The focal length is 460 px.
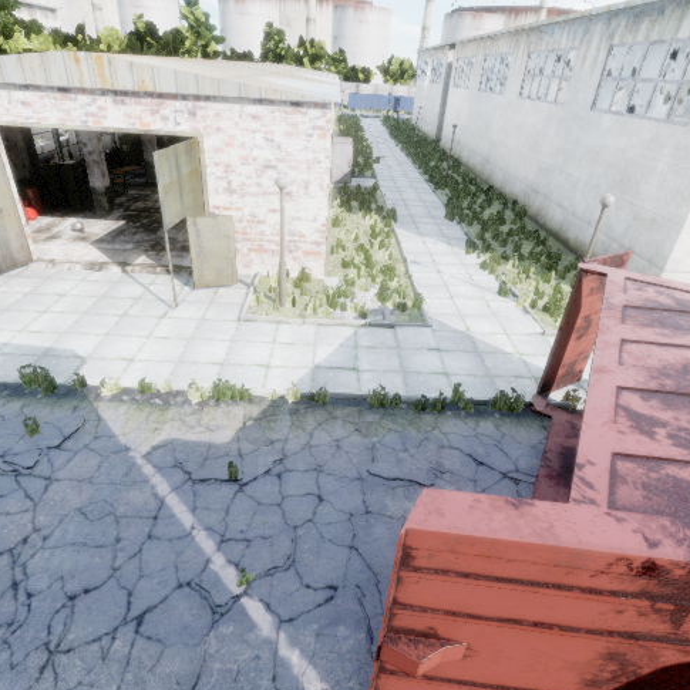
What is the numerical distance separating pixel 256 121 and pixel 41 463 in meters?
9.54

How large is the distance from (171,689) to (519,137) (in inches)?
1027

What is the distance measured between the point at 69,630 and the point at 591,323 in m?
9.80

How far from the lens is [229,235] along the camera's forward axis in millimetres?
12585

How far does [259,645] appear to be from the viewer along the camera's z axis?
5288 mm

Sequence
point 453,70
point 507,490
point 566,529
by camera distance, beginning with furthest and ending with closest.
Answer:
point 453,70
point 507,490
point 566,529

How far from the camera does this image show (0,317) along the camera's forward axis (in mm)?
11171

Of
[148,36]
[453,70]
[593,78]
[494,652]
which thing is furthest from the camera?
[148,36]

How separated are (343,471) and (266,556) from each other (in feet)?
6.35

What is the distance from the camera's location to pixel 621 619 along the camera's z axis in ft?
11.4

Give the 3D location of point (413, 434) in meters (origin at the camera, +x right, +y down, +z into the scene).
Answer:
(1.25, 1.65, 8.44)

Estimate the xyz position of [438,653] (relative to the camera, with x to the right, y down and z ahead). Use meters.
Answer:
(0.77, 2.55, 3.79)

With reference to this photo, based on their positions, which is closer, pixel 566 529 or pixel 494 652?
pixel 566 529

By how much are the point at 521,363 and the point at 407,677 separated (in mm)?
8085

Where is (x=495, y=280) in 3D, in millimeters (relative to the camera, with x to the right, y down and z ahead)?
(4994, -2126, 15193)

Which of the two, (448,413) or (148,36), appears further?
(148,36)

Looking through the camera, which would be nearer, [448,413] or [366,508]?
[366,508]

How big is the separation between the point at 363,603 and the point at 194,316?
8437mm

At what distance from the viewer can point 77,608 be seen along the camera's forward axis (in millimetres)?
5495

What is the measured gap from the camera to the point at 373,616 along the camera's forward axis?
5.58 meters

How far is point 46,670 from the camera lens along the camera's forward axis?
4.92 m

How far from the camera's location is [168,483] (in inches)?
283

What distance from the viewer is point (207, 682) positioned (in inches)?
192
